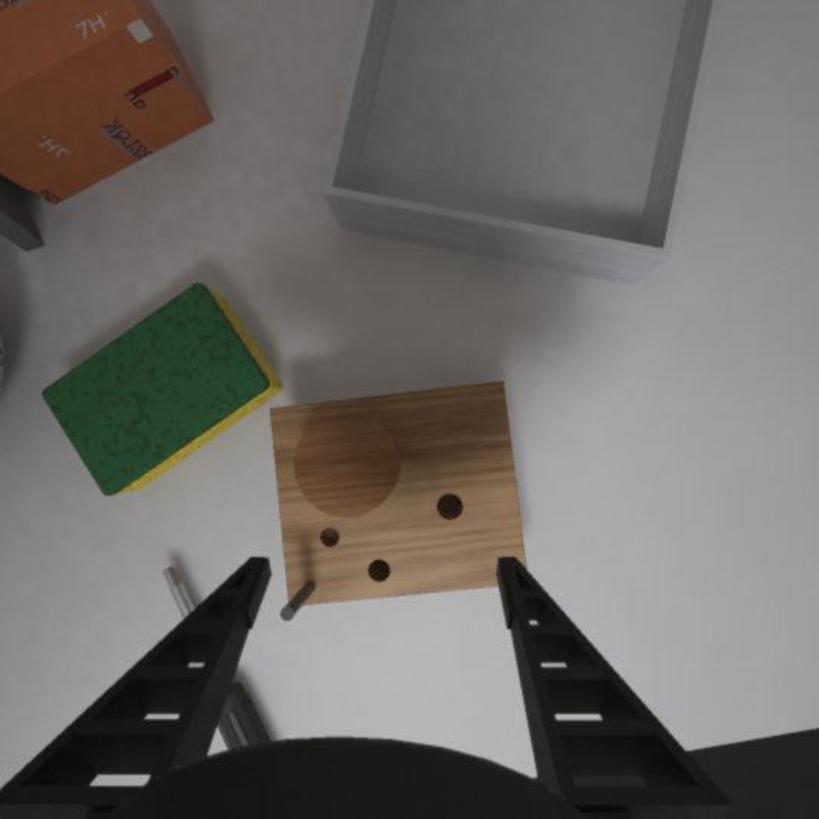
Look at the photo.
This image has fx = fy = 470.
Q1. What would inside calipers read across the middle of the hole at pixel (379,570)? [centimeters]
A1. 1.0

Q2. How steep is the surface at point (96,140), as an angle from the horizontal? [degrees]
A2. 90

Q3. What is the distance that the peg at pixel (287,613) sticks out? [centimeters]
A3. 3.2

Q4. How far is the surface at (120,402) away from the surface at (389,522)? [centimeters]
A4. 14.6

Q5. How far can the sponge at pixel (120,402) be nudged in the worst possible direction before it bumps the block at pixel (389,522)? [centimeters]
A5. 1.2

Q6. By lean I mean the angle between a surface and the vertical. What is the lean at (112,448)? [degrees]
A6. 90

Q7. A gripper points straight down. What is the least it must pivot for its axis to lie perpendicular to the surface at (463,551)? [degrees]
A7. 0

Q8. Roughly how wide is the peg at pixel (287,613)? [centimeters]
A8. 0.6

